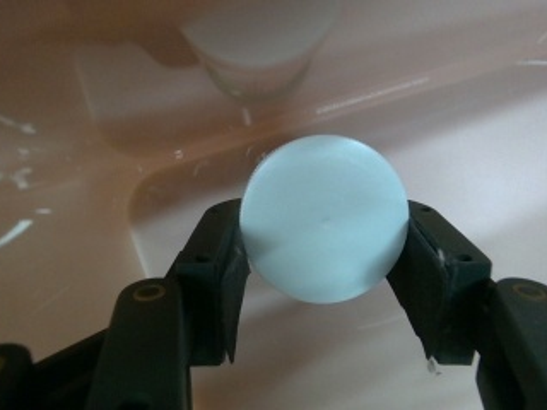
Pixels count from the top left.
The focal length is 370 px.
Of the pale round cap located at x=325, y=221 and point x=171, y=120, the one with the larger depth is point x=171, y=120.
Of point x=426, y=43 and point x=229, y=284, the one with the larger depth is point x=426, y=43.
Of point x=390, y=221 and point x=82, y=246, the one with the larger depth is point x=82, y=246.
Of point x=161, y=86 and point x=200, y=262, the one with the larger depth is point x=161, y=86.
